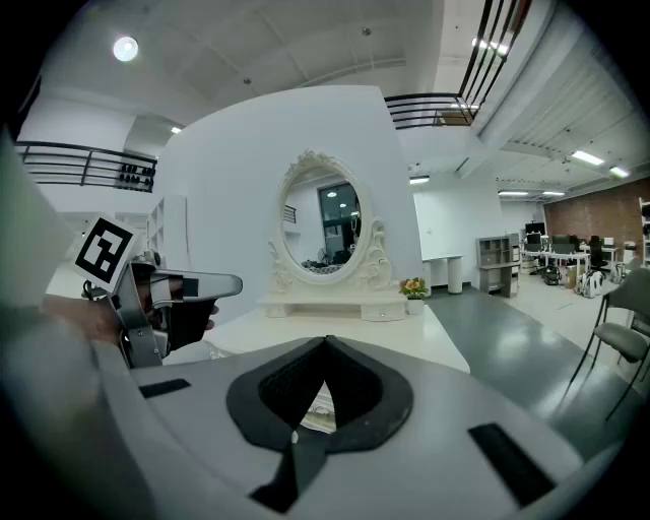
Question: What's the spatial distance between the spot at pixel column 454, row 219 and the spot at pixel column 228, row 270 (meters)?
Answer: 3.995

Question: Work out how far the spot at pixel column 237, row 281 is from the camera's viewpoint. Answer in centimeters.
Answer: 16.7

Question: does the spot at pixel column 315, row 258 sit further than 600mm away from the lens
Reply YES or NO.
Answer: YES

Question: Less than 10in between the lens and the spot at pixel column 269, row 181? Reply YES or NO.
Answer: NO

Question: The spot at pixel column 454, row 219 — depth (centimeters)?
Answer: 272.2

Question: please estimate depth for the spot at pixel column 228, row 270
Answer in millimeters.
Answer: 929

